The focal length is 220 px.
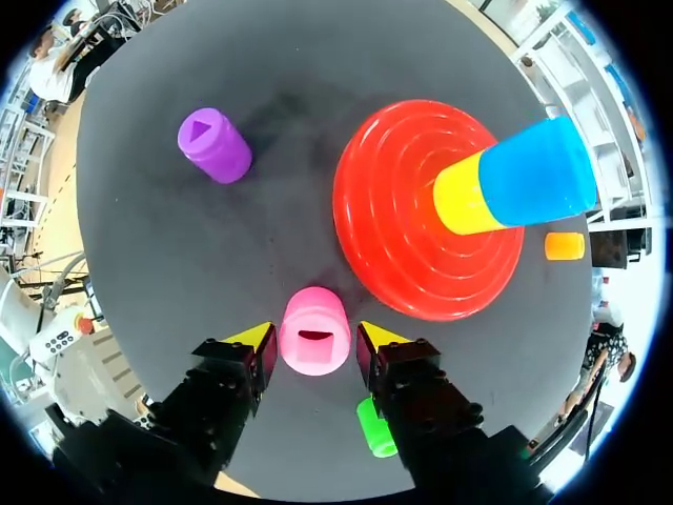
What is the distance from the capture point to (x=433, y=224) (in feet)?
0.418

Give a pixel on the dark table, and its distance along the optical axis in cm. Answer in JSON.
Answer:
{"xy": [199, 275], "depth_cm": 14.7}

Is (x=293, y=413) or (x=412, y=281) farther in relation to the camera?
(x=293, y=413)

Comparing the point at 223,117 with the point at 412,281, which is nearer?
the point at 223,117

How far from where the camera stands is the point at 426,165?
12.7 centimetres

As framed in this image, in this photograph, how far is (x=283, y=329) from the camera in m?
0.097

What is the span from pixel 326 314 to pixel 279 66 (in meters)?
0.202

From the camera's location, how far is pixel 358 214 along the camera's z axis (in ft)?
0.419

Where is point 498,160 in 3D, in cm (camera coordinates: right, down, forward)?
(7.6, -3.7, 6.8)

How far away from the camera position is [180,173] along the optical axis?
0.146 metres

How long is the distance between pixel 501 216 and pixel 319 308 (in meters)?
0.099

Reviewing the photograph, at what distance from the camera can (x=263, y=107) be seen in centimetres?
14.8

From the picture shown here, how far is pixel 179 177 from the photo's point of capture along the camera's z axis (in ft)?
0.478

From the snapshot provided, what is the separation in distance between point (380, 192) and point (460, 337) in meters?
0.142

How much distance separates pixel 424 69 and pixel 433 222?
16.8 cm

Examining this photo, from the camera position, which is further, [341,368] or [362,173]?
[341,368]

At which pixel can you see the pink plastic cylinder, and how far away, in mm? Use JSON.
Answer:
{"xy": [314, 329], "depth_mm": 96}

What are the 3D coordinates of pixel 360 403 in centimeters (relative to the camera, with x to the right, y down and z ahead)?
(3.1, 13.2, 15.1)

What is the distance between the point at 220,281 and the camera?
0.483 ft
